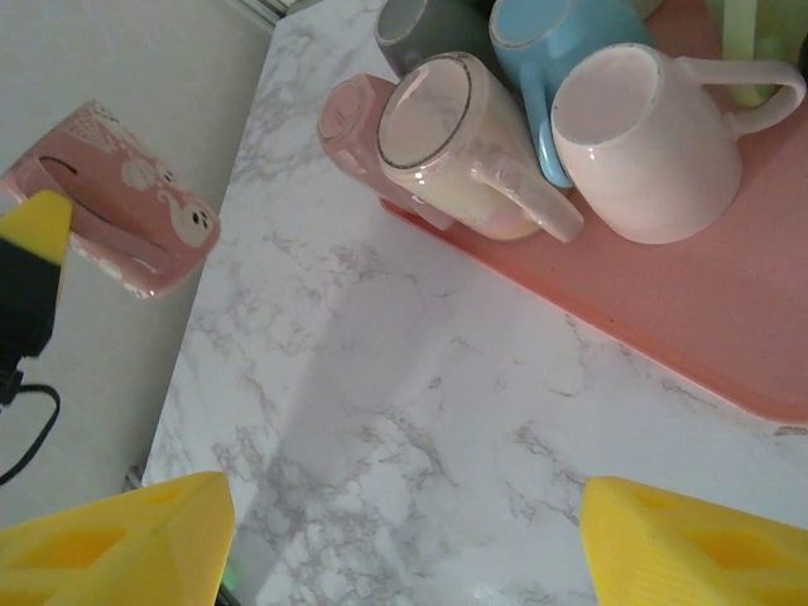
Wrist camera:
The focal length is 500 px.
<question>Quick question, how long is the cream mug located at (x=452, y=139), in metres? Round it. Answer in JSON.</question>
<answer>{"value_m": 0.13}</answer>
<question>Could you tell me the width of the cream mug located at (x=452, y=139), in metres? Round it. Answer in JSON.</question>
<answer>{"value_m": 0.08}</answer>
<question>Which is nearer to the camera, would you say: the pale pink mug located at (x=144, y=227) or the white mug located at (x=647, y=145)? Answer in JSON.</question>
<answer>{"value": "white mug"}</answer>
